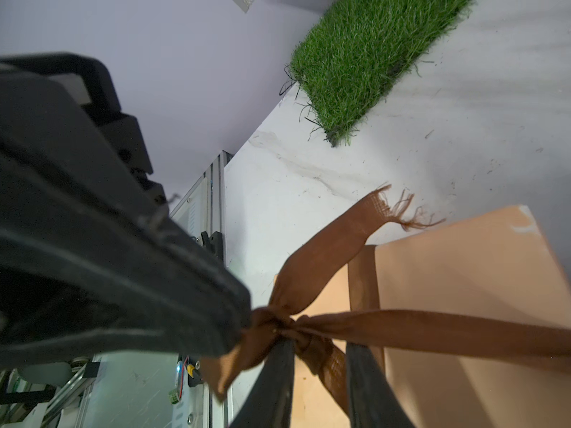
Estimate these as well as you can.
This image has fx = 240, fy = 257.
Please say whether the brown ribbon bow lies to the right of the robot's hand.
Yes.

